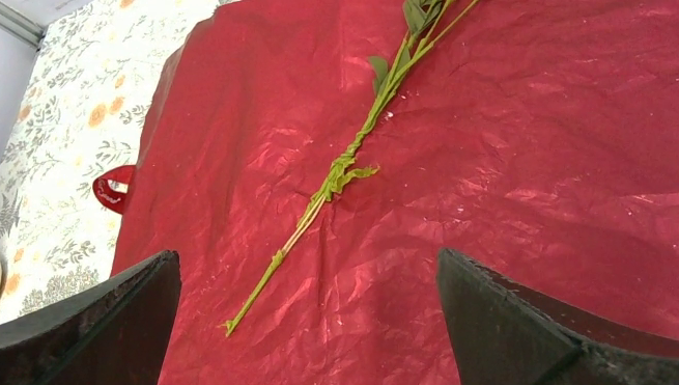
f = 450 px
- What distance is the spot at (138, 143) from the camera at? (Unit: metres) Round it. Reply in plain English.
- Close to 0.51m.
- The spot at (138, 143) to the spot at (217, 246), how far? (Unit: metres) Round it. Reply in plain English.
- Roughly 0.20m.
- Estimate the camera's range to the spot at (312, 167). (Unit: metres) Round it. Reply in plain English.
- Depth: 0.37m.
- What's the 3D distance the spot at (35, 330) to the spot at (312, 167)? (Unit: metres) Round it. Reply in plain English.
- About 0.30m.
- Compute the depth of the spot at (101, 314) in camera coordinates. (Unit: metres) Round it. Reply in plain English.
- 0.09m, roughly.
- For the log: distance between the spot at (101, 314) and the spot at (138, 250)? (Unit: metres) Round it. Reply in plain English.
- My estimate is 0.39m.
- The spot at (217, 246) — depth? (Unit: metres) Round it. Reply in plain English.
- 0.39m or so.
